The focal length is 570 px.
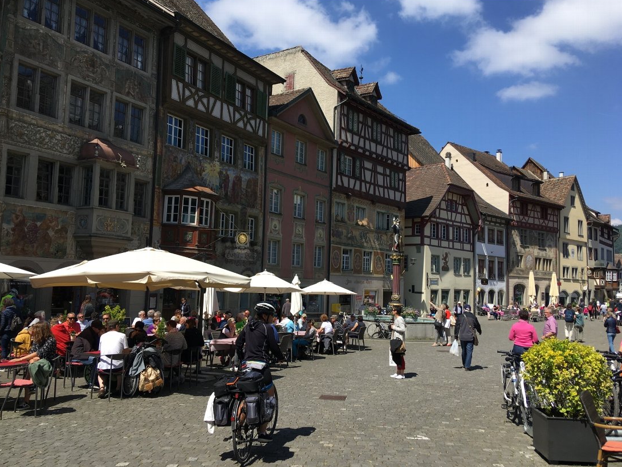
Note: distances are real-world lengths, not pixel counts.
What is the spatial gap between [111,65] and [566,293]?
5650 centimetres

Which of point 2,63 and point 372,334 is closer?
point 2,63

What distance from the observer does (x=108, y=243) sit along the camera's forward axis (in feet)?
64.1

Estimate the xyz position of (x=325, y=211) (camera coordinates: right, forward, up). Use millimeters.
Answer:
(855, 34348, 1316)

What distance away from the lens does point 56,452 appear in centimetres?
664

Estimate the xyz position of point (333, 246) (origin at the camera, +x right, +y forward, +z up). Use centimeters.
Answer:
(138, 3463, -81)

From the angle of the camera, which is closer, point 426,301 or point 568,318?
point 568,318

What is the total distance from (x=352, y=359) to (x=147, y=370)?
832 cm

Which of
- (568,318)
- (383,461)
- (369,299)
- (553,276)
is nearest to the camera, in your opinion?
(383,461)

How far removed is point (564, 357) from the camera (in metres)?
7.09

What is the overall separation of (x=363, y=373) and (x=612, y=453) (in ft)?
30.3

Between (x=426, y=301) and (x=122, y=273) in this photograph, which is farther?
(x=426, y=301)

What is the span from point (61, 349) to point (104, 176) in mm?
9108

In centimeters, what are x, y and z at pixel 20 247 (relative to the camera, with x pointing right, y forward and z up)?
(-871, 1717, -42)

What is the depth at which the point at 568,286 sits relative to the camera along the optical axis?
63.0m

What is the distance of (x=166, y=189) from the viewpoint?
22.7 metres

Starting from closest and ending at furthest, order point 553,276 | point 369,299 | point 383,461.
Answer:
1. point 383,461
2. point 369,299
3. point 553,276

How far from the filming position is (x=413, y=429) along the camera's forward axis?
8308mm

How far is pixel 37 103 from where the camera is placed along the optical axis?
58.7ft

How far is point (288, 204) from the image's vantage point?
31.1 metres

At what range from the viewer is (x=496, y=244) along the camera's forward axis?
52.2 meters

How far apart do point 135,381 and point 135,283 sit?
7.33 ft

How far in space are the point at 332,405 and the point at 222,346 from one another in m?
4.70
